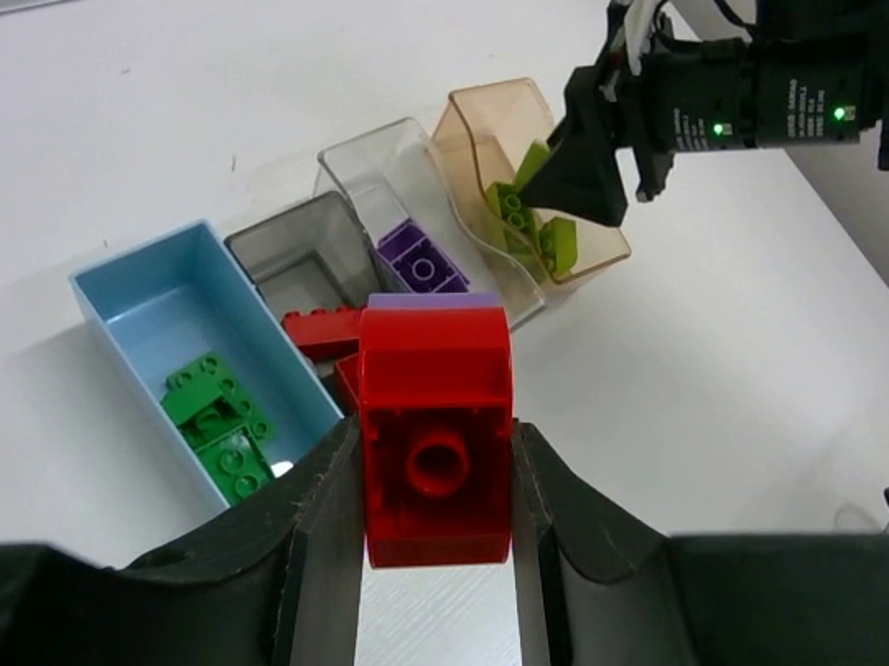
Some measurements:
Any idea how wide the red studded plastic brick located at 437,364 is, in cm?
approximately 3.1 centimetres

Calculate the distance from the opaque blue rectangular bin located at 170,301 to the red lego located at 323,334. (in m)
approximately 0.096 metres

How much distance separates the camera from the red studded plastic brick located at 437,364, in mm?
approximately 135 millimetres

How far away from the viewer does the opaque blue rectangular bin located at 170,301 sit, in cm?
approximately 39.1 centimetres

